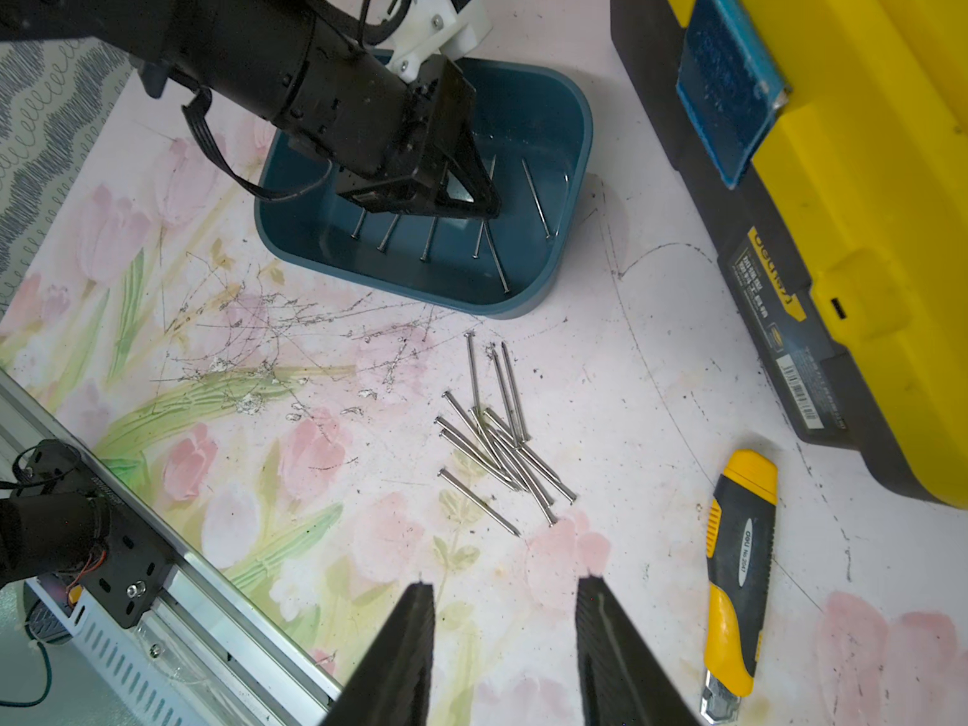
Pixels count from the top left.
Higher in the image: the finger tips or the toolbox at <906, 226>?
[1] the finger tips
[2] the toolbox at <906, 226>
[2] the toolbox at <906, 226>

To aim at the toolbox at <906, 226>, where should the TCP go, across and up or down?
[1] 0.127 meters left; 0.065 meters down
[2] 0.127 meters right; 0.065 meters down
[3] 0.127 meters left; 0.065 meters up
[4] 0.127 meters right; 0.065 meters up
[4] 0.127 meters right; 0.065 meters up

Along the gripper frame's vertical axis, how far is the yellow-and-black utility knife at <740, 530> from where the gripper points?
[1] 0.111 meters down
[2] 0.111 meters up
[1] 0.111 meters down

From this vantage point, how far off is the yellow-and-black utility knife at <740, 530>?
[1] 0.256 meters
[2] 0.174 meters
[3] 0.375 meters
[1] 0.256 meters

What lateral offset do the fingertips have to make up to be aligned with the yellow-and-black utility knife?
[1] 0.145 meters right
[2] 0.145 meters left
[1] 0.145 meters right

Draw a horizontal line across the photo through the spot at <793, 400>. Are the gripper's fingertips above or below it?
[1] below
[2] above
[1] below

